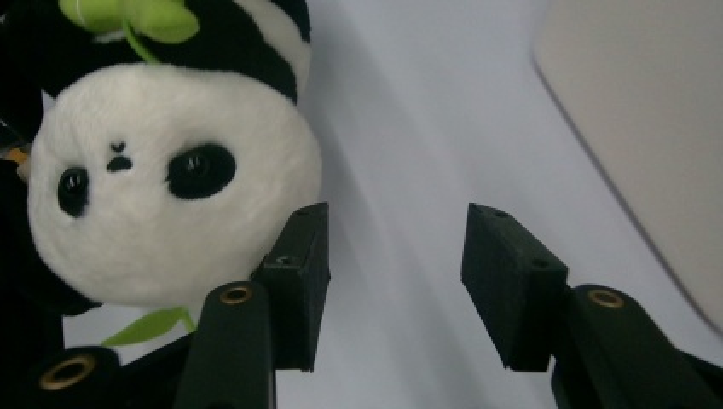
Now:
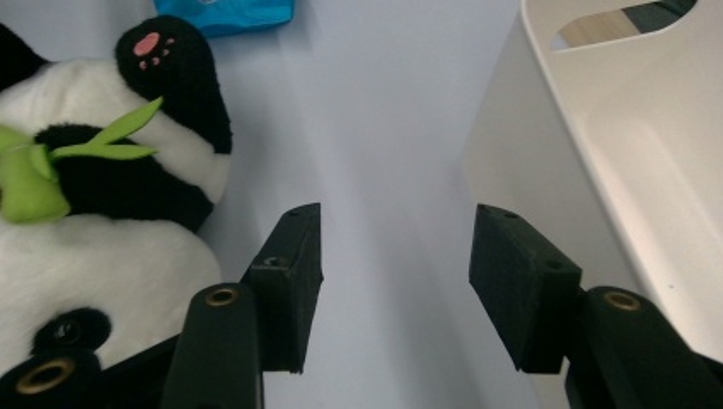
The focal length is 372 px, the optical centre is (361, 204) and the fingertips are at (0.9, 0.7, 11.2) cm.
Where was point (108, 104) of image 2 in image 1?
out of view
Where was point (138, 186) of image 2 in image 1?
[241, 44]
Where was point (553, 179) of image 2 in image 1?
out of view
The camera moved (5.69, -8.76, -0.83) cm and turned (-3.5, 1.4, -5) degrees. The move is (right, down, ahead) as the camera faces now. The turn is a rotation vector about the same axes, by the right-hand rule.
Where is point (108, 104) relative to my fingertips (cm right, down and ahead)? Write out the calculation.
In image 1: out of view, so can't triangulate
Depth by eye: about 19.1 cm
Right of the camera = (x - centre x) * depth / focal length = (108 - 361) * 19.1 / 372 = -13.0 cm
Down from the camera = (y - centre y) * depth / focal length = (104 - 204) * 19.1 / 372 = -5.1 cm
Offset = (right, down, depth) - fingertips = (-13.0, -5.1, 19.1) - (0.9, 0.7, 11.2) = (-13.9, -5.8, 7.9) cm
Is that point where the fingertips would close? no
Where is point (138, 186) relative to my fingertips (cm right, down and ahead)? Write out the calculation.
In image 1: (241, 44)
Lens distortion: small
With the camera's turn undone = (241, 44) rotated by (3.5, -1.4, 5) degrees = (243, 4)
Shift in y = 4 - 186 = -182 px
Pixels from centre = 4 - 204 = -200 px
Depth = (focal length * move down - pixels from centre * move ahead) / shift = (372 * (-8.76) - (-200) * (-0.83)) / (-182) = (-3258.72 - 166) / (-182) = -3424.72 / (-182) = 18.8 cm
Right of the camera = (x - centre x) * depth / focal length = (138 - 361) * 18.8 / 372 = -11.3 cm
Down from the camera = (y - centre y) * depth / focal length = (186 - 204) * 18.8 / 372 = -0.9 cm
Offset = (right, down, depth) - fingertips = (-11.3, -0.9, 18.8) - (0.9, 0.7, 11.2) = (-12.2, -1.6, 7.6) cm
Is that point where the fingertips would close? no
